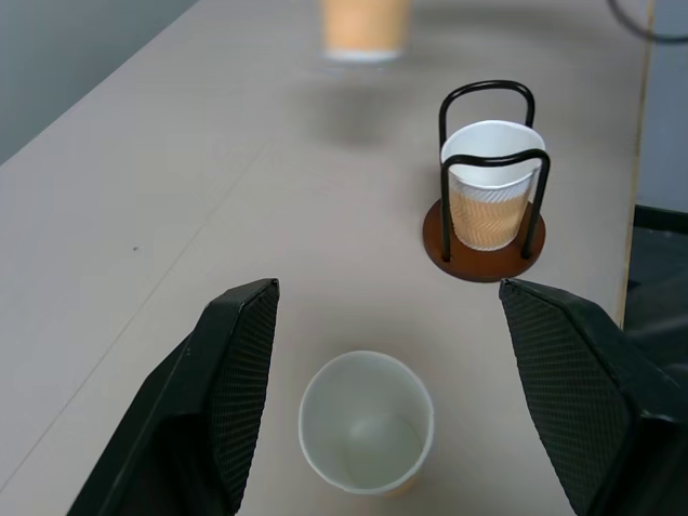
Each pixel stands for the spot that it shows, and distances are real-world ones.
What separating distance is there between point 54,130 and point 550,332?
752 millimetres

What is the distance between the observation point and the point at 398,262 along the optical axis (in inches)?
14.98

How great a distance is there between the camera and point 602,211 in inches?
14.60

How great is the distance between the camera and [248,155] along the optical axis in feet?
1.66

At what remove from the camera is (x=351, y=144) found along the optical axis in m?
0.48

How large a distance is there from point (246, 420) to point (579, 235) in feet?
1.19

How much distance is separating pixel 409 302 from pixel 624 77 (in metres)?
0.37

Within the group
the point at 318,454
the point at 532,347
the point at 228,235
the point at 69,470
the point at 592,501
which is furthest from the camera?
the point at 228,235

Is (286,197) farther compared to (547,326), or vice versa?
(286,197)

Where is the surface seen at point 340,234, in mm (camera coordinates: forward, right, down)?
(412, -4, -23)

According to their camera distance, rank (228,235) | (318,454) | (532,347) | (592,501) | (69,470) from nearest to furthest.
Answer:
(592,501), (532,347), (318,454), (69,470), (228,235)

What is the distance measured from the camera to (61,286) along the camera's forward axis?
441mm

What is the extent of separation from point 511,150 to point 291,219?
217 millimetres

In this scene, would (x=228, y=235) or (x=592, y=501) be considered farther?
(x=228, y=235)

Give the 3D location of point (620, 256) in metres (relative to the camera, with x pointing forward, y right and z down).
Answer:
(0.342, 0.224, -0.001)

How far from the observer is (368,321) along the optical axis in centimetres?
35.2

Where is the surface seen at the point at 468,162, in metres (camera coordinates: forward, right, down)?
(0.278, 0.081, -0.062)

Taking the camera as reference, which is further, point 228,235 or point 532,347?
point 228,235

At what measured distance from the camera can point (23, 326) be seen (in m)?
0.42

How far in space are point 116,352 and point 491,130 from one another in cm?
36.9

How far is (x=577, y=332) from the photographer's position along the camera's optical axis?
0.231ft

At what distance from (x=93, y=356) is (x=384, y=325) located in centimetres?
26.5

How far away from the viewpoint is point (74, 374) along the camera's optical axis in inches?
14.79
